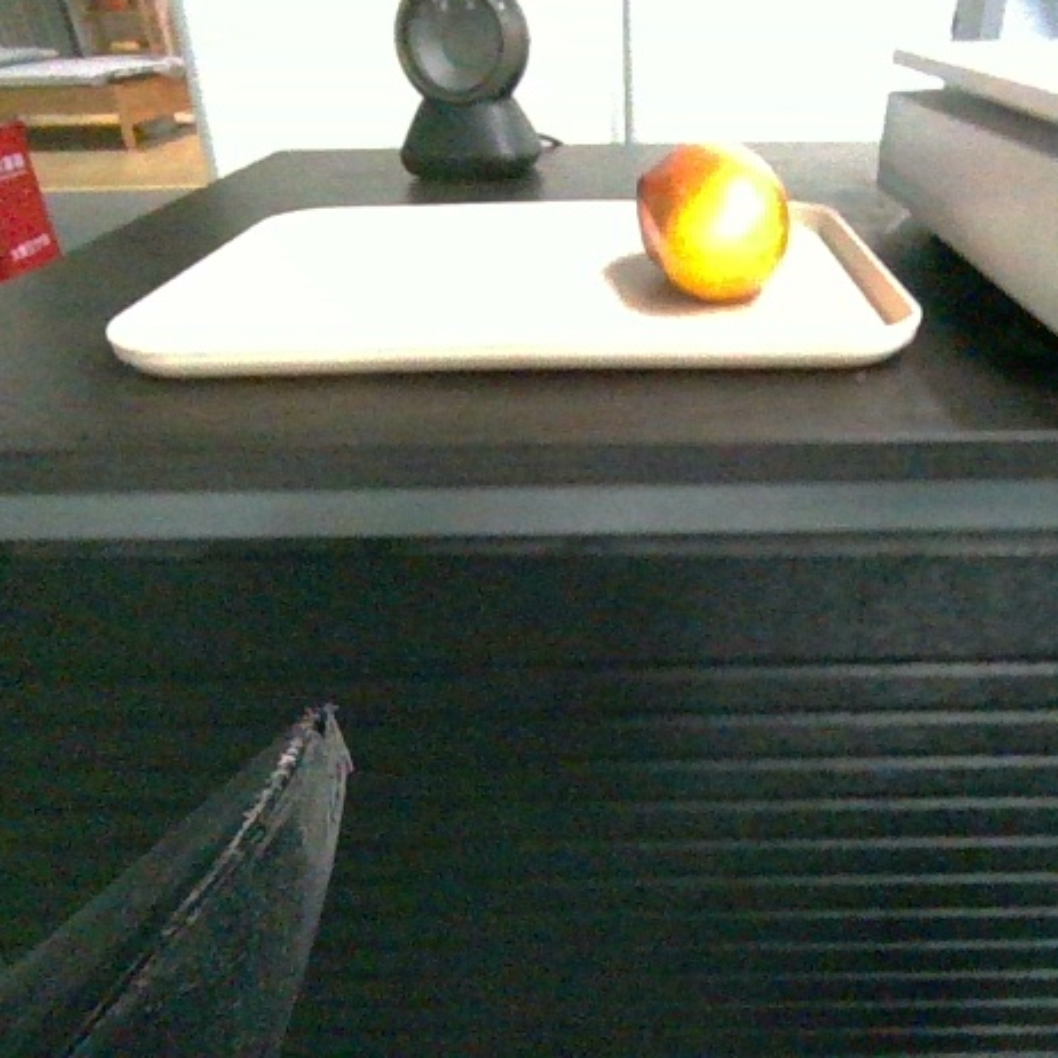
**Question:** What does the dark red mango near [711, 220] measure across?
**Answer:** About 6.3 cm

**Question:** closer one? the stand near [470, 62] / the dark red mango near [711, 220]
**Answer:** The dark red mango

